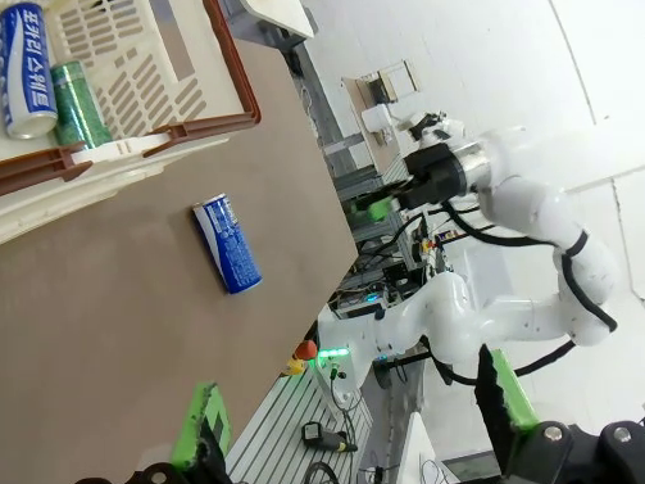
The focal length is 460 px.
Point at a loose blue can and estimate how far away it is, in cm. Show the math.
Pixel: (227, 242)
Edge pixels: (208, 201), (246, 289)
Size in pixels = sqrt((246 - 208)**2 + (289 - 201)**2) = 96 px
True size ~ 13.2 cm
Distance from the camera = focal length * true size / size in pixels = 460 * 13.2 / 96 = 63.2 cm
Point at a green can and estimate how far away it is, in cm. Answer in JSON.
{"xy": [81, 104], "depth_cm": 39.9}
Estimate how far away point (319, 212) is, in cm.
109.0
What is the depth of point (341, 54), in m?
4.186
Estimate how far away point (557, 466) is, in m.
0.084
